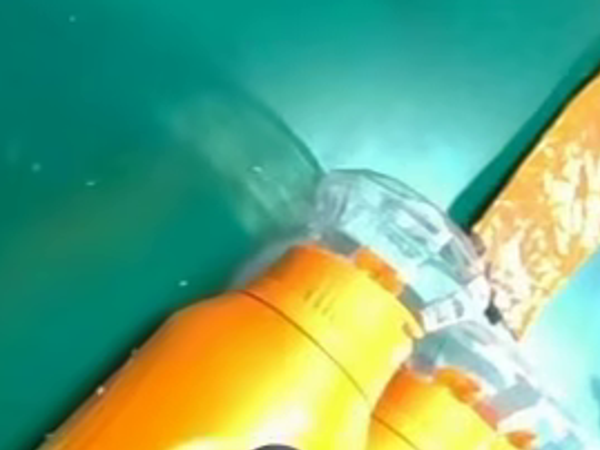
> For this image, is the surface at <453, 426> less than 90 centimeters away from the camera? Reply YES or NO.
YES
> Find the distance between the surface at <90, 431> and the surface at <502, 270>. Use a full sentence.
The real-world distance between the surface at <90, 431> and the surface at <502, 270> is approximately 24.7 centimeters.
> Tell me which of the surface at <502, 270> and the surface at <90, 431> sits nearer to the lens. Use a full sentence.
The nearer to the camera, of the surface at <502, 270> and the surface at <90, 431>, is the surface at <90, 431>.
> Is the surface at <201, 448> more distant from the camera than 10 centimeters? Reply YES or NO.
YES
